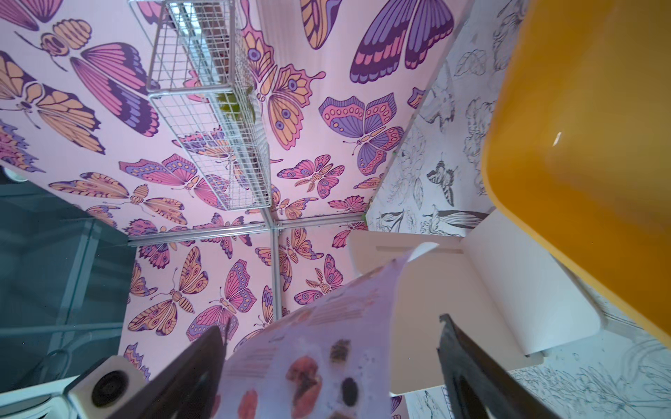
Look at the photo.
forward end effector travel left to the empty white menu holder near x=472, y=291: 0.175 meters.
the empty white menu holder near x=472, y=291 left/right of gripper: Right.
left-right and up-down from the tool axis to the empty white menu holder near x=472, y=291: Right 0.191 meters, down 0.150 meters.
